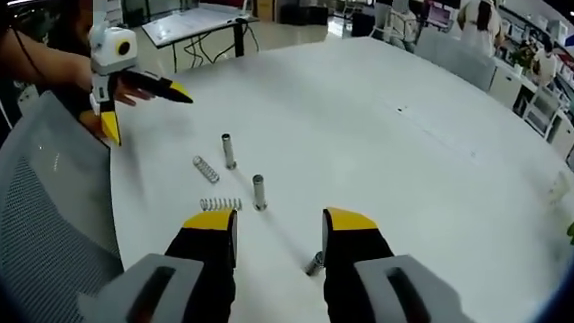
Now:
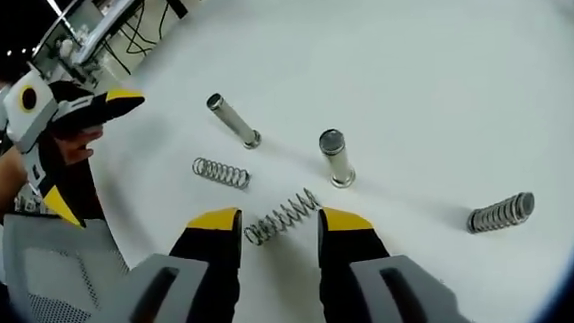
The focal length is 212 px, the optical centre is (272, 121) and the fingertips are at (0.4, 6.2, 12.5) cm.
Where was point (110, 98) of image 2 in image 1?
[173, 87]
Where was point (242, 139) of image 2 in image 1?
[226, 161]
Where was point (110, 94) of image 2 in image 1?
[174, 84]
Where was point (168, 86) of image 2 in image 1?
[202, 101]
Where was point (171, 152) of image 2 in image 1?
[184, 144]
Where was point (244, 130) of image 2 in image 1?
[230, 158]
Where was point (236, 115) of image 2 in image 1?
[231, 149]
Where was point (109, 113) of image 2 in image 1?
[163, 93]
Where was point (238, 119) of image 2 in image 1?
[230, 152]
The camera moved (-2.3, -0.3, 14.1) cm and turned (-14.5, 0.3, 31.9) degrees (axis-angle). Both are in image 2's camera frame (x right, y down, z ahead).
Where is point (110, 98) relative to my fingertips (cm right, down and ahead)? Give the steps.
Match in image 1: (173, 87)
Lens distortion: too large to triangulate
Depth by eye ~ 18.5 cm
Right of the camera ~ -18.0 cm
Down from the camera ~ -2.5 cm
From the fingertips = (right, down, depth) - fingertips = (-18.0, -2.5, 18.5) - (0.4, 6.2, 12.5) = (-18.4, -8.7, 6.0) cm
Between the fingers? no
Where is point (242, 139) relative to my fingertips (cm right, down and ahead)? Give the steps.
Match in image 1: (226, 161)
Lens distortion: too large to triangulate
Depth by eye ~ 17.0 cm
Right of the camera = (x - centre x) * depth / focal length = (242 - 272) * 17.0 / 212 = -2.4 cm
Down from the camera = (y - centre y) * depth / focal length = (139 - 121) * 17.0 / 212 = 1.4 cm
From the fingertips = (right, down, depth) - fingertips = (-2.4, 1.4, 17.0) - (0.4, 6.2, 12.5) = (-2.8, -4.8, 4.5) cm
Between the fingers? no
